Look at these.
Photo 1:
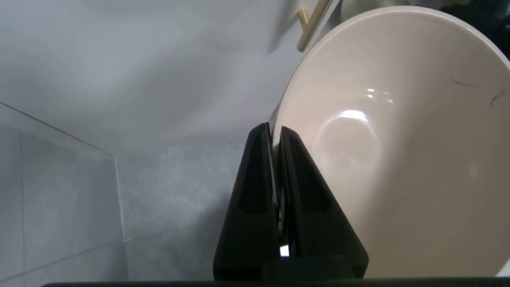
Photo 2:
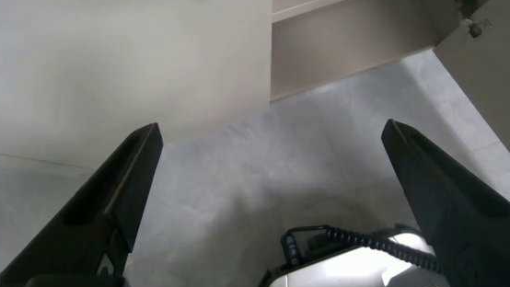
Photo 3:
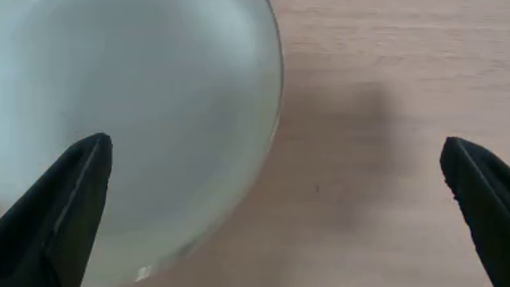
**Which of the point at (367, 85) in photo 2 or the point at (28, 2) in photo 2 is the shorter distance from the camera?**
point at (28, 2) in photo 2

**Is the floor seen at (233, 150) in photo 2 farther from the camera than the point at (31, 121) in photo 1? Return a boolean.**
True

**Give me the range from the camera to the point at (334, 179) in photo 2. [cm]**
72.7

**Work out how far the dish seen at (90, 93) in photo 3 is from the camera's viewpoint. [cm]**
19.1

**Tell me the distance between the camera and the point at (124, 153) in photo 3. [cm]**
18.3

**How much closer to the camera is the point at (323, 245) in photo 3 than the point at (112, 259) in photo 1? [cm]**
45.8

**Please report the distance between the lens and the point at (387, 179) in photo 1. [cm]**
18.9

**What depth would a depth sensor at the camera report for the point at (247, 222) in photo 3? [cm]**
17.4

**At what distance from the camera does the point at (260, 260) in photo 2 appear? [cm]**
69.0

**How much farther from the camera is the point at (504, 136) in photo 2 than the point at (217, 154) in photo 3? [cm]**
41.8

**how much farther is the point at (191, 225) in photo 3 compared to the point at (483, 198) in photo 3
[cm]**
6.2

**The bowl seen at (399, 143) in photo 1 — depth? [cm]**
18.8

